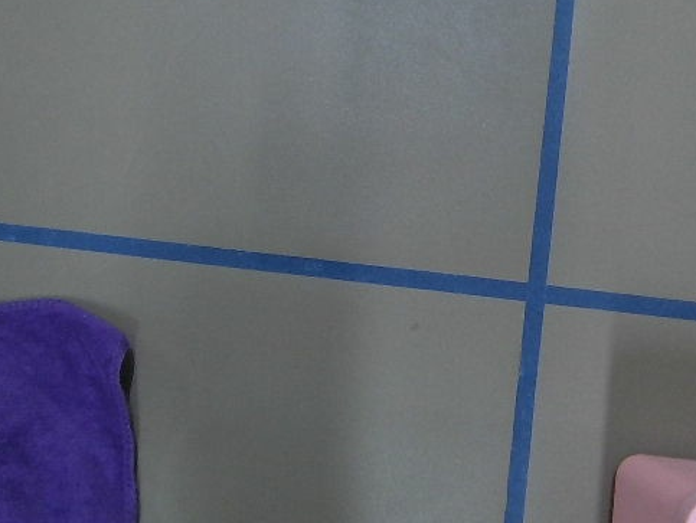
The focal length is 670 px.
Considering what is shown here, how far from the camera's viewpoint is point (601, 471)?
1.153 feet

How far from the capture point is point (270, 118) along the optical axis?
1.210 feet

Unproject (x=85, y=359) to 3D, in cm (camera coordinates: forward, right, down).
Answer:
(36.4, -14.1, 5.3)

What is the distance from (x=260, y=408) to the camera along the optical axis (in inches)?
14.30

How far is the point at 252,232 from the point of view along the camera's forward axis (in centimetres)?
36.7

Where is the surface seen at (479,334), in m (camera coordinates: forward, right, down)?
(0.358, 0.070, 0.039)

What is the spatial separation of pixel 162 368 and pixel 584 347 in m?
0.23

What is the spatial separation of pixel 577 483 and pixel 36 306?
304 millimetres

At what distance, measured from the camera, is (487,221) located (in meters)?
0.36

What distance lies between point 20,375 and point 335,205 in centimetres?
19.3

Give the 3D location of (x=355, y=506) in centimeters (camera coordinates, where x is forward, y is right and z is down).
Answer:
(35.8, 0.4, 12.9)

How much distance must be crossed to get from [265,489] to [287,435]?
0.099 feet

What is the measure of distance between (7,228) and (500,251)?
273mm

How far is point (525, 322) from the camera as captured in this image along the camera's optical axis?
35.7cm

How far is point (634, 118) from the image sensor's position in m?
0.36

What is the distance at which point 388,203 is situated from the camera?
1.192 feet

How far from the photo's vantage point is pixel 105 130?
37.4 cm

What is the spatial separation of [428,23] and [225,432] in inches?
9.86
